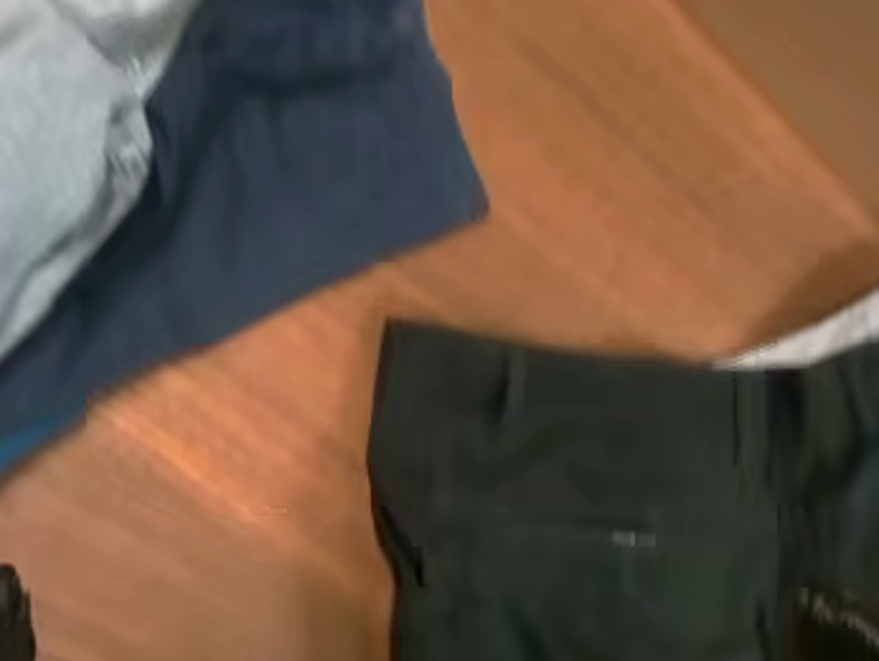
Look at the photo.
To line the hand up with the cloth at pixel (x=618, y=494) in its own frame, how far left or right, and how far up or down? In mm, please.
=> right: 105 mm and down: 195 mm
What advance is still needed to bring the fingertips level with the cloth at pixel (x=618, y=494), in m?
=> 0.267 m
